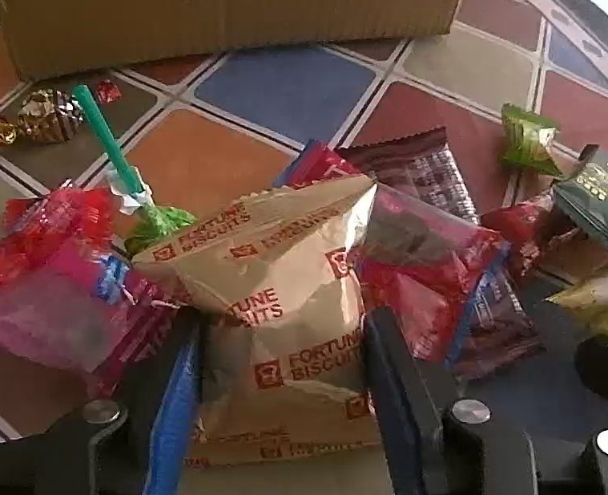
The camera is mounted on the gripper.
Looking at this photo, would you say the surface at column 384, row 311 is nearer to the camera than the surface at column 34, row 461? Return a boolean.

false

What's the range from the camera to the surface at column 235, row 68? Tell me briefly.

Somewhere near 22.1cm.

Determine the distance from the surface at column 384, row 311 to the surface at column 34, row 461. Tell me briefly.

8.2cm

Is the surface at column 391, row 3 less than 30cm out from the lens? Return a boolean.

true

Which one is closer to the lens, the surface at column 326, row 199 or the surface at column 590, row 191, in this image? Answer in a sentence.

The surface at column 326, row 199 is closer to the camera.

